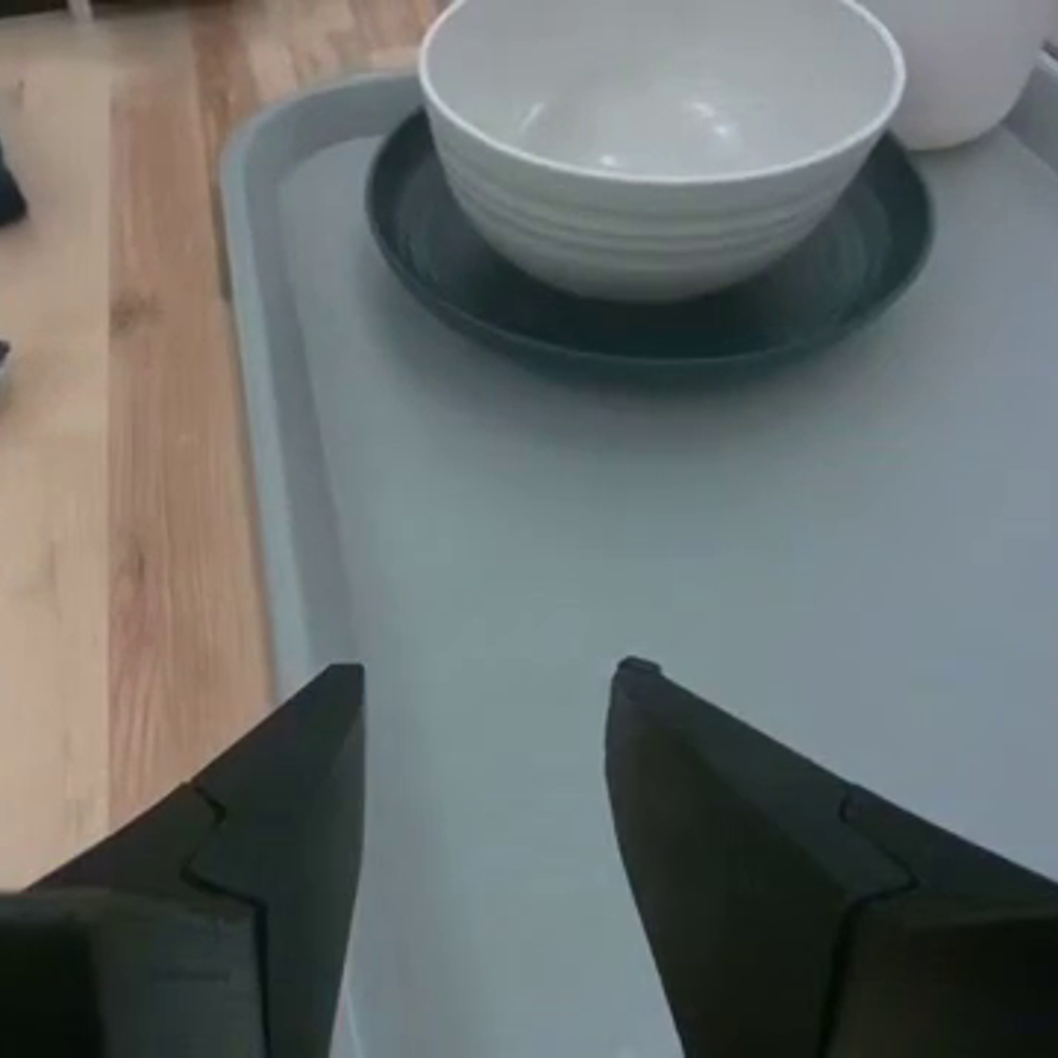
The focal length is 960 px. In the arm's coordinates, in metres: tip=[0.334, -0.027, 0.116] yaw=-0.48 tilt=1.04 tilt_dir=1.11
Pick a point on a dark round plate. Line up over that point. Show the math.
Dark round plate: pixel (462, 271)
Going straight down, the gripper lands at: (462, 990)
Gap right in the image ≈ 0.011 m
Gap up in the image ≈ 0.243 m
Image right, in the arm's axes = (cos(yaw), sin(yaw)) = (cos(-0.48), sin(-0.48)) = (0.887, -0.462)
Image up, in the arm's axes = (-sin(yaw), cos(yaw)) = (0.462, 0.887)
Move = gap right × image right + gap up × image up = 0.011 × (0.887, -0.462) + 0.243 × (0.462, 0.887) = (0.122, 0.210) m
Target = tip + move = (0.334, -0.027) + (0.122, 0.210) = (0.456, 0.183) m
Length of the move = √(0.122² + 0.210²) = 0.243 m
Lined up before the move (within 0.02 m)? 0.243 ≥ 0.02, so no
